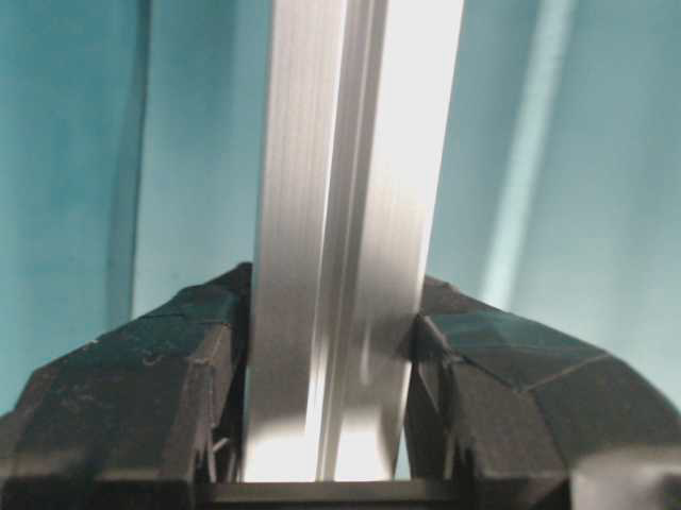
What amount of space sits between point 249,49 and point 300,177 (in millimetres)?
231

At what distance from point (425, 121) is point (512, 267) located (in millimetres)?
257

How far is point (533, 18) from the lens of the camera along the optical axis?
318mm

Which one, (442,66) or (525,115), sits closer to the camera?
(442,66)

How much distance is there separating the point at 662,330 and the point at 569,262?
6.1 cm

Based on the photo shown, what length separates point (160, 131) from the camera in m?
0.337

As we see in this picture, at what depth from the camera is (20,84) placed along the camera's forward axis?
33.2 cm

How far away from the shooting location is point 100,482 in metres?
0.063

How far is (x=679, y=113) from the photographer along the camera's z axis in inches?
12.69

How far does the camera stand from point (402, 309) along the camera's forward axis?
11.8 centimetres

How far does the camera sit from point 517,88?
328 millimetres

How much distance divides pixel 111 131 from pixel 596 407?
12.05 inches

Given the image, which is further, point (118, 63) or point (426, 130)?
point (118, 63)

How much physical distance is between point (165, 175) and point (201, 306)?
24.2cm

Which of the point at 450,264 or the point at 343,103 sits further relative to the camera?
the point at 450,264

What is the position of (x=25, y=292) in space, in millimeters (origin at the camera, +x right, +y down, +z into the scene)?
(-162, 22, 360)

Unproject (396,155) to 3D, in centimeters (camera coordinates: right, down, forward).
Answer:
(1.1, -1.6, 11.1)

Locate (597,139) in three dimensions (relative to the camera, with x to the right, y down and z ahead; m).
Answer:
(0.132, -0.055, 0.331)

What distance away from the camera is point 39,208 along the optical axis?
1.144 feet

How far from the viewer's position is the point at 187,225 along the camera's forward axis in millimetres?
351

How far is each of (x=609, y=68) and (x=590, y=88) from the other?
12 mm
